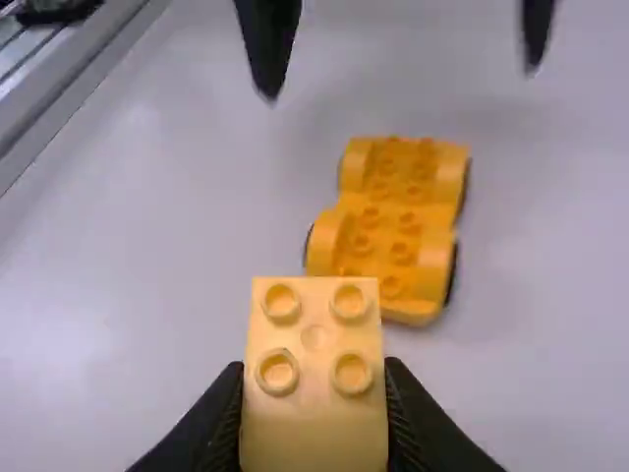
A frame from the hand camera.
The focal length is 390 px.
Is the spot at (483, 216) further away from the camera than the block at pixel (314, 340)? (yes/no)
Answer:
yes
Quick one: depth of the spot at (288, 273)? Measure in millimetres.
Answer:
around 184 millimetres
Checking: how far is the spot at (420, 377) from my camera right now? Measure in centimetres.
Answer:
around 14.7 centimetres
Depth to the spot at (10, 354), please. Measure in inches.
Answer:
around 7.3 inches
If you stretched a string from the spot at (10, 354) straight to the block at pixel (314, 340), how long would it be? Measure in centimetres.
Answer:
around 18.0 centimetres
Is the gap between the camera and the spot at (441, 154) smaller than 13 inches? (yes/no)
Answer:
yes
